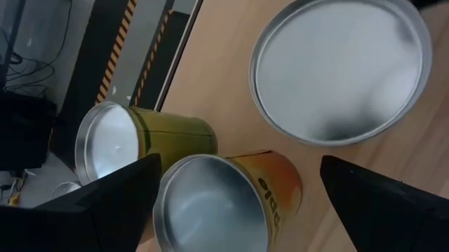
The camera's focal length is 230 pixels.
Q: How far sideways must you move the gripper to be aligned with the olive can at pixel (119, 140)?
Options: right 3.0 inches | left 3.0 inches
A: left 3.0 inches
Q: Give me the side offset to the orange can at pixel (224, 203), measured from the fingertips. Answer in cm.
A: left 1.1 centimeters
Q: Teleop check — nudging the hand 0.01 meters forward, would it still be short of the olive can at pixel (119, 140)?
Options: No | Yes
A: Yes
